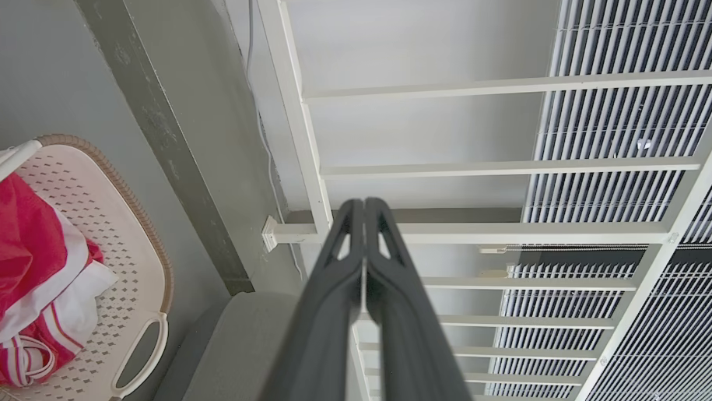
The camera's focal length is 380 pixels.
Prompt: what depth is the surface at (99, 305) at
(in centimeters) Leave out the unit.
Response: 50.3

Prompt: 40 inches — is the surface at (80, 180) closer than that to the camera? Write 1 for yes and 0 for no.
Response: 1

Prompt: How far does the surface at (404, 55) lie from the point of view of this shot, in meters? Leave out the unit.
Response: 0.934

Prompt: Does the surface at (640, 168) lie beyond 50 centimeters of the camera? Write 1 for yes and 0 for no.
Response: 1

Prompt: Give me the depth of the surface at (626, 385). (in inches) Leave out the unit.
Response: 57.6

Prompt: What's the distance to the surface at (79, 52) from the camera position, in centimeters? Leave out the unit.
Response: 53.7

